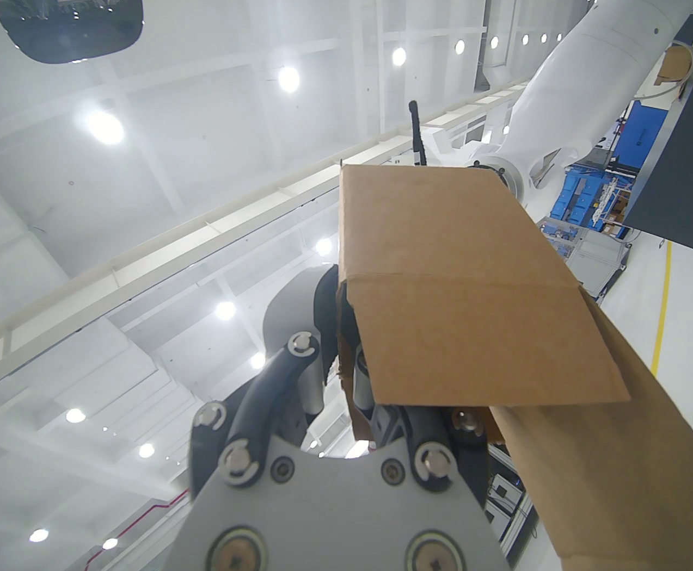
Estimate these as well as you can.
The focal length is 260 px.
The range from the camera to the point at x=607, y=188 is 4.46 m.
From the viewpoint of this photo, the point at x=73, y=398 is 3.60 m away.
The distance of the point at x=124, y=162 from the point at x=217, y=60 is about 1.95 m.
distance from the point at x=73, y=398 to the point at x=122, y=93 is roughly 4.47 m
Taking depth into account, the point at x=285, y=276 and the point at x=607, y=188 are 6.27 m apart.
Between the point at x=217, y=60 and the point at x=285, y=276, the more distant from the lens is the point at x=285, y=276.
The point at x=122, y=93 lies at roughly 2.94 m from the camera.
The distance from the camera to the point at x=296, y=53 is 4.19 m.
